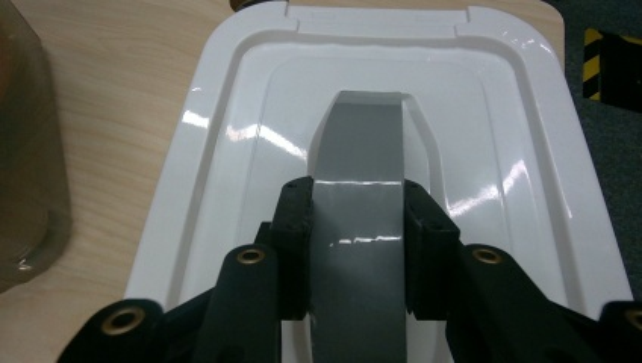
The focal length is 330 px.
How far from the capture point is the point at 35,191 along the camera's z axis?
0.618 feet

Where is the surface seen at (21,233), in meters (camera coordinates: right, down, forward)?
(-0.162, 0.029, 0.178)

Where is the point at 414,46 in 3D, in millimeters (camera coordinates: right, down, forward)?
(49, -71, 173)

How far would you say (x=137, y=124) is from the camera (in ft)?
0.72

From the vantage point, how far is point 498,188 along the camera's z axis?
12.8cm

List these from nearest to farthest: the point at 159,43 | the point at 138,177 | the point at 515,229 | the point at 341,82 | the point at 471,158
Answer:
1. the point at 515,229
2. the point at 471,158
3. the point at 341,82
4. the point at 138,177
5. the point at 159,43

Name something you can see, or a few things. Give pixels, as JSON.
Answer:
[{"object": "grey handle", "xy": [361, 142]}]

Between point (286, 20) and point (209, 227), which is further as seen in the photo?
point (286, 20)

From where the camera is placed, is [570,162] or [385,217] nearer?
[385,217]

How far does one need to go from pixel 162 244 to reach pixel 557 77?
0.18 meters

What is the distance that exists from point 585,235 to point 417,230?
0.227 feet

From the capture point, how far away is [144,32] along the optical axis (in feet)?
0.85

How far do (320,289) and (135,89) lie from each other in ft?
0.73

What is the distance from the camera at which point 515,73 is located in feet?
0.54

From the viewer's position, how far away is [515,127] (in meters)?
0.15

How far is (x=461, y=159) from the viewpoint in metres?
0.14

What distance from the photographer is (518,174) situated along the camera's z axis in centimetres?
13.1

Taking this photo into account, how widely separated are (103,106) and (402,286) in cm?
23.8
